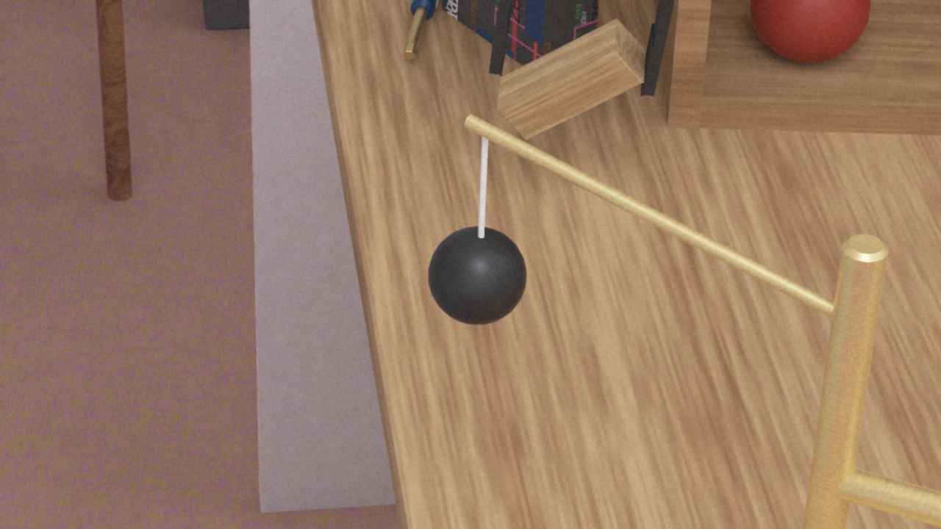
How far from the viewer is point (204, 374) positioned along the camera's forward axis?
262.2cm

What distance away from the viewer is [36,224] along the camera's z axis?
2.828m

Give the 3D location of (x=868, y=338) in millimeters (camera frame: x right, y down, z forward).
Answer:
(145, 27, 940)

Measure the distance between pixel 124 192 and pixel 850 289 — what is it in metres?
2.009

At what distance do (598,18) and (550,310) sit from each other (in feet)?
0.955

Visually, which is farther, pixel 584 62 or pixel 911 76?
pixel 911 76

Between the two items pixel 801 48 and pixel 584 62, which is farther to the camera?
pixel 801 48

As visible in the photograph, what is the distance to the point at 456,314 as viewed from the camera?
1.031 metres

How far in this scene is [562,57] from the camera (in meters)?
1.290

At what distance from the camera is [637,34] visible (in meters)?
1.495

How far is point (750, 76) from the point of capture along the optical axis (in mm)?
1427

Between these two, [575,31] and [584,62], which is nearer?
[584,62]

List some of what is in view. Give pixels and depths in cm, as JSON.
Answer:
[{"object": "block", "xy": [571, 79], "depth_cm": 127.9}]

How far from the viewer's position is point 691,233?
0.965 meters

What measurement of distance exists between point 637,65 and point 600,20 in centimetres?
23.1

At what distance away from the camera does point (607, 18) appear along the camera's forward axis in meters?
1.509

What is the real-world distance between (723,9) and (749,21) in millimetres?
19

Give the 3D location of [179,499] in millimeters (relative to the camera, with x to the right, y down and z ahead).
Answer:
(-277, 224, 2463)
